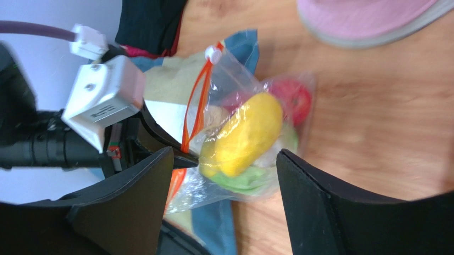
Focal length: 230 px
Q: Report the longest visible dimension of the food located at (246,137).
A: 10.9 cm.
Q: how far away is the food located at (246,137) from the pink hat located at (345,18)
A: 23.1 cm.
